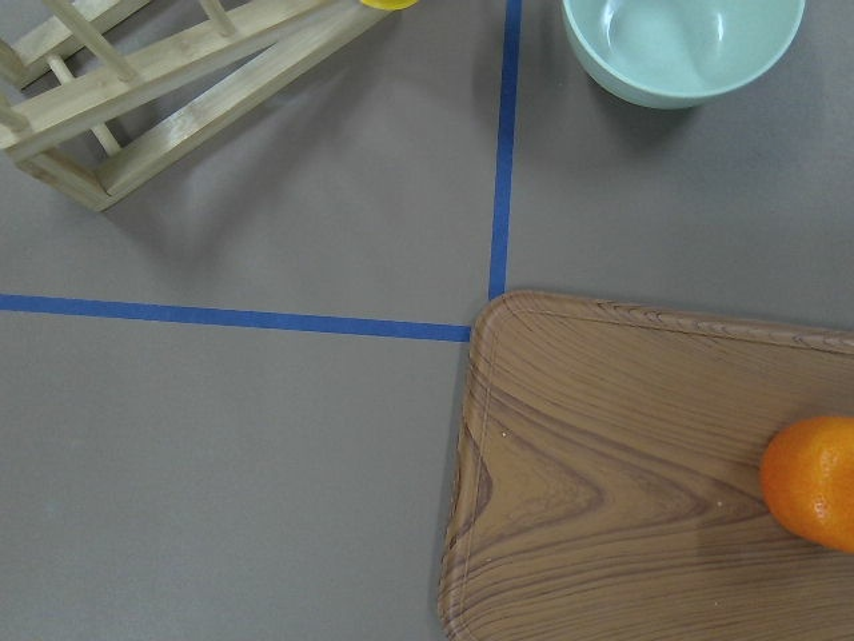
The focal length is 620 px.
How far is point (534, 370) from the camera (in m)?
0.363
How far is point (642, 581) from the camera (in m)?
0.350
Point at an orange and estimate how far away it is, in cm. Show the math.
Location: (807, 461)
Edges: (807, 419), (807, 538)
Span in pixels = 538 - 419 = 119 px
Real span ≈ 6.1 cm
Depth = focal length × real span / span in pixels = 620 × 6.1 / 119 = 31.8 cm
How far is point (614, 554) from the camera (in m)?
0.352
